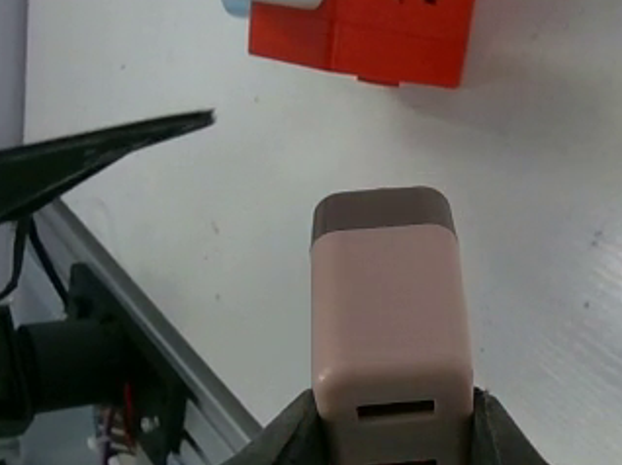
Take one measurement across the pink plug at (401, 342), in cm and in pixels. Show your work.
Physical size ≈ 2.5 cm
Endpoints: (311, 342), (468, 342)
Size in the image = 468 - 311 = 157 px
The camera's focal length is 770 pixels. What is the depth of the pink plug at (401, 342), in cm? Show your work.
Depth = focal length · physical size / size in the image = 770 · 2.5 / 157 = 12.3 cm
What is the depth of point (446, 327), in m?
0.124
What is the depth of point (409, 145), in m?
0.306
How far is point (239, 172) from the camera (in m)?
0.412
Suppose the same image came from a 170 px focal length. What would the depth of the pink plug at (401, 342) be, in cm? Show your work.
Depth = focal length · physical size / size in the image = 170 · 2.5 / 157 = 2.7 cm
